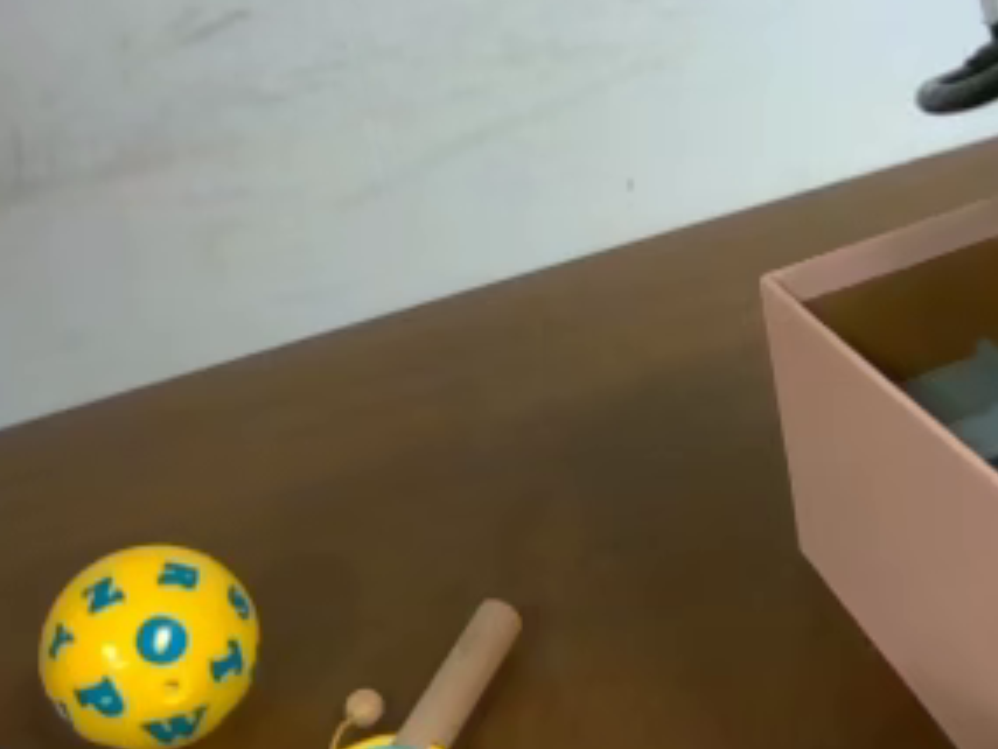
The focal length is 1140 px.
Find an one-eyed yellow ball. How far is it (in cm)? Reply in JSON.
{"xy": [155, 621], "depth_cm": 33.1}
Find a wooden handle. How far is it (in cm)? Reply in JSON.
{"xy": [467, 673], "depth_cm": 34.6}
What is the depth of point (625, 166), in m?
0.614
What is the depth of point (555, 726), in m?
0.338
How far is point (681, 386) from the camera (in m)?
0.491
